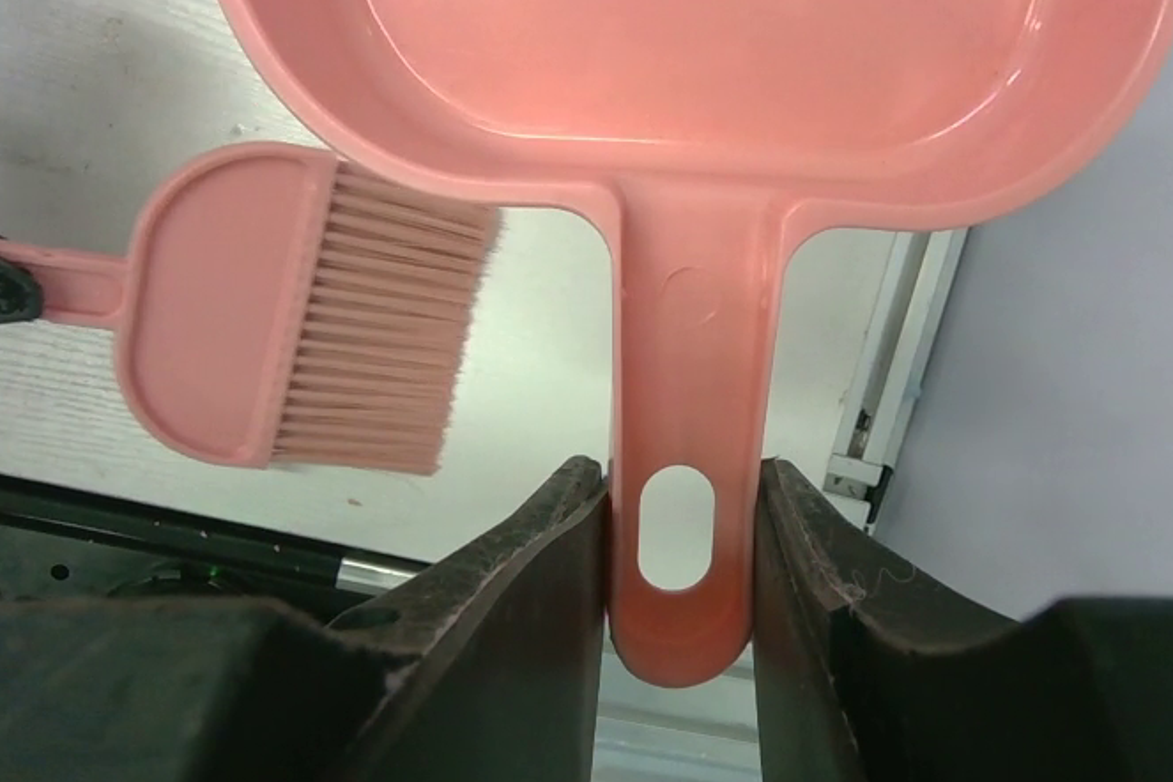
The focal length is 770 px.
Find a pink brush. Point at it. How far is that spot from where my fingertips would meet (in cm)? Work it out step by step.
Where the fingertips would meet: at (675, 479), depth ≈ 14.9 cm
Pink brush: at (282, 301), depth ≈ 26.6 cm
Forward = object depth − fingertip depth = 26.6 − 14.9 = 11.7 cm
Right of the fingertips ≈ -14.0 cm
Down from the fingertips ≈ -4.7 cm
Straight-line distance = √(forward² + right² + down²) = √(11.7² + (-14.0)² + (-4.7)²) = 18.8 cm
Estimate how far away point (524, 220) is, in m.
0.31
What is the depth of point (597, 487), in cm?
12.9
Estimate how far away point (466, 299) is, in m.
0.31
